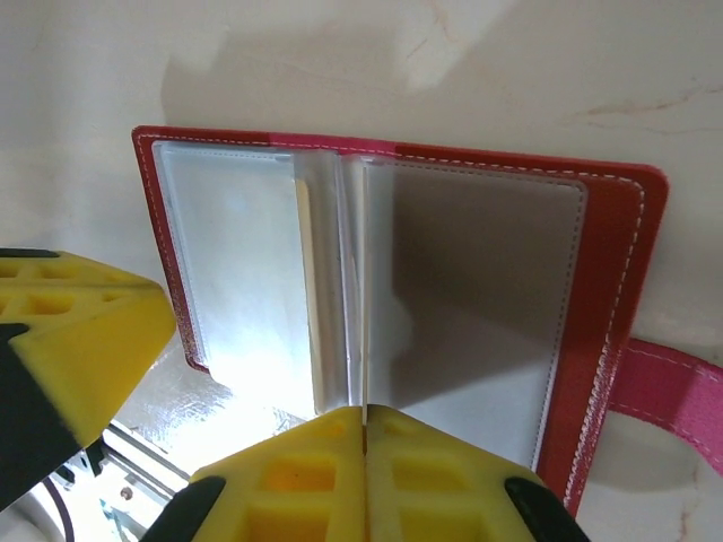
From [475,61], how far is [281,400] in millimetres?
131

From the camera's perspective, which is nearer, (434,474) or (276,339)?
(434,474)

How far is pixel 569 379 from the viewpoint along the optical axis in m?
0.109

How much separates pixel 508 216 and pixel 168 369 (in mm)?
190

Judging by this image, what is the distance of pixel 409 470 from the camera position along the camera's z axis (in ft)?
0.234

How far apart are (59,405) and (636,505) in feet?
0.494

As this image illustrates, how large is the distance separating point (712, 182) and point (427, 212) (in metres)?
0.057

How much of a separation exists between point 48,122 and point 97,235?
52mm

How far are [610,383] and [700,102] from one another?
0.062 metres

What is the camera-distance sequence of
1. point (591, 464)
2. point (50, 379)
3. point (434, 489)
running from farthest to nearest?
1. point (591, 464)
2. point (50, 379)
3. point (434, 489)

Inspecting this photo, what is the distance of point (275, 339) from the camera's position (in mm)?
152

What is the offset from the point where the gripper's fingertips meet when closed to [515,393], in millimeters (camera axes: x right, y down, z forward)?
(41, -1, 25)

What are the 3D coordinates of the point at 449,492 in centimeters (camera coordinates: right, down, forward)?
(1.2, 3.1, 6.1)

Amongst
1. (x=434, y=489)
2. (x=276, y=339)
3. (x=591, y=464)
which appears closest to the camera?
(x=434, y=489)

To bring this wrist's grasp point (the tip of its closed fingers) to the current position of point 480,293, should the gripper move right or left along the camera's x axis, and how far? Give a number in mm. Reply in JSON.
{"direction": "right", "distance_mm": 29}

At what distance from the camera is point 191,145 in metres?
0.138

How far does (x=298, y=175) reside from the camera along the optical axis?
0.388 ft

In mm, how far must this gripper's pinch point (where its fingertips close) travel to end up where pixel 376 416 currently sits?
11

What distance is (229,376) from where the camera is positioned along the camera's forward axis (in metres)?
0.178

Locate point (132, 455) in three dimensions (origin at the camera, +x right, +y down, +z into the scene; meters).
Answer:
(-0.155, 0.126, 0.300)

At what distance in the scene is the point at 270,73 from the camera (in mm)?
124

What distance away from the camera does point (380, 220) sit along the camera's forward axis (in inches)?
4.69

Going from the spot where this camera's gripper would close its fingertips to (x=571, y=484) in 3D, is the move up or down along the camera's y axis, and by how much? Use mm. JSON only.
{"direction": "down", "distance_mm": 25}

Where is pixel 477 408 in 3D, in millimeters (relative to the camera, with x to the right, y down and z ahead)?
(34, 39, 127)

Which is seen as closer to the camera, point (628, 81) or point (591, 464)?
point (628, 81)

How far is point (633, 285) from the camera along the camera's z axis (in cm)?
9.4

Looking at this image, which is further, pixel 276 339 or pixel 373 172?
pixel 276 339
